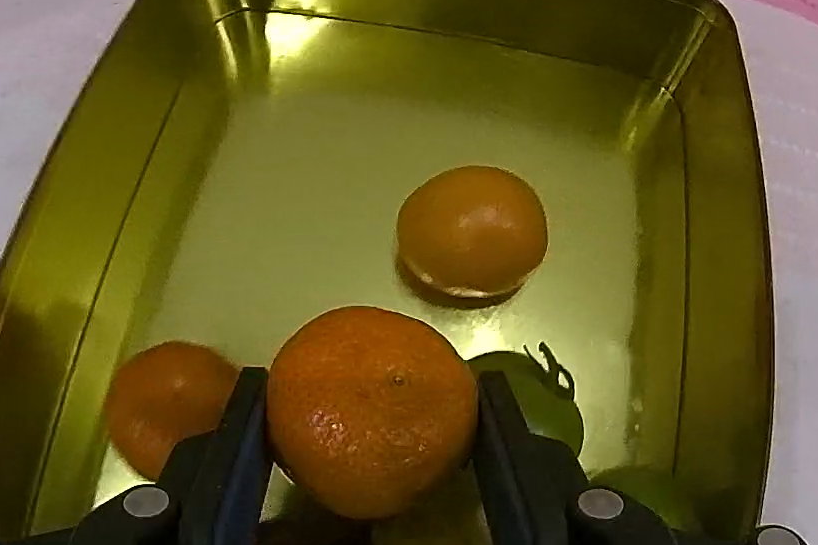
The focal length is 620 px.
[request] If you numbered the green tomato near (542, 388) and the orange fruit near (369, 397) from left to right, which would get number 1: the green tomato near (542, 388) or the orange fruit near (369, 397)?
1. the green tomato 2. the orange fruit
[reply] 2.
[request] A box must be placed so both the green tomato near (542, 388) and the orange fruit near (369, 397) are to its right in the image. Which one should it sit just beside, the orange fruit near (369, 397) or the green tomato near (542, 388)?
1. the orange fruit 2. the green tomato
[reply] 1.
